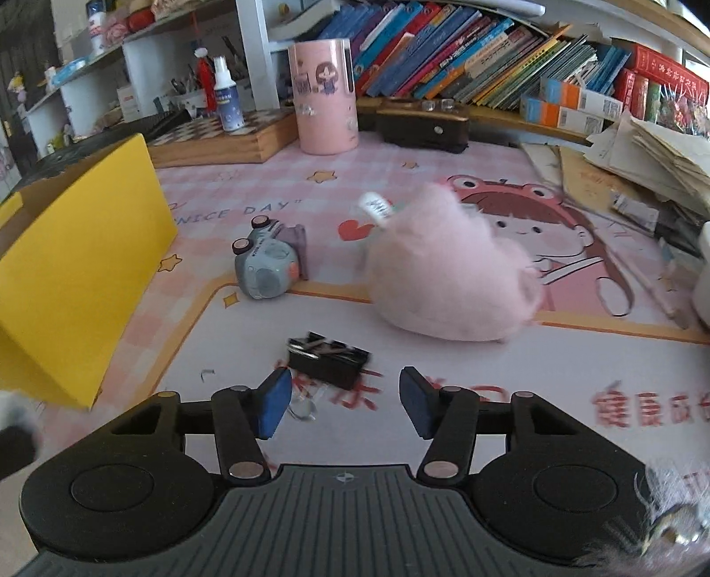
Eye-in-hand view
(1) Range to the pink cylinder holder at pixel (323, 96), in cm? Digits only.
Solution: 36.2
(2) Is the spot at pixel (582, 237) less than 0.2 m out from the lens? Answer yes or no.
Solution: No.
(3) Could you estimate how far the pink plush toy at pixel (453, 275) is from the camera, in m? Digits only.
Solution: 0.153
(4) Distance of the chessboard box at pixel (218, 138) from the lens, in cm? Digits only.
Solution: 41.4
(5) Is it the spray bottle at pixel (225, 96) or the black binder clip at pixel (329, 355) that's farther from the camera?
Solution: spray bottle
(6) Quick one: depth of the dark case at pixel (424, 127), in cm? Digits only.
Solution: 39.3
